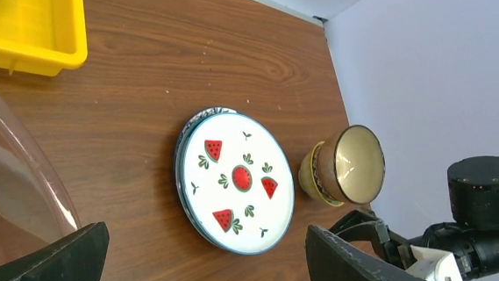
<question>For a robot that picked up the yellow tray near x=26, y=27, which way would it carry it to reach the watermelon-patterned plate near x=232, y=169, left or right in the frame?
1. right
2. left</question>
<answer>1. right</answer>
<question>To place the watermelon-patterned plate near x=232, y=169 at the yellow tray near x=26, y=27, would a person move it down or up in the picture?
1. up
2. down</question>
<answer>1. up</answer>
